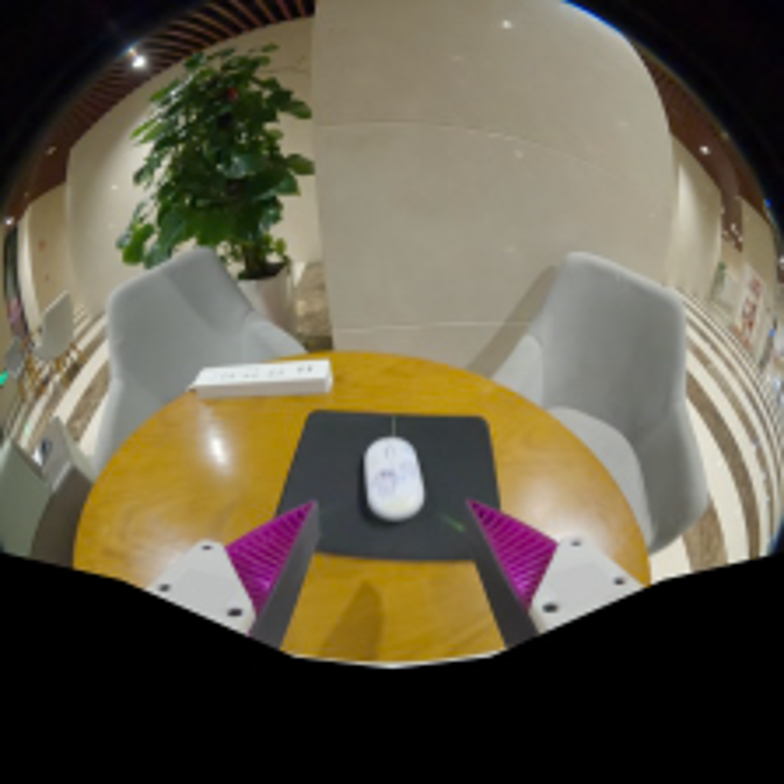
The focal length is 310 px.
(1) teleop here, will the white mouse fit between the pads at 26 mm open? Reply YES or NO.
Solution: NO.
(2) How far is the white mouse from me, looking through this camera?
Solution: Approximately 306 mm.
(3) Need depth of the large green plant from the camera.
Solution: Approximately 837 mm.
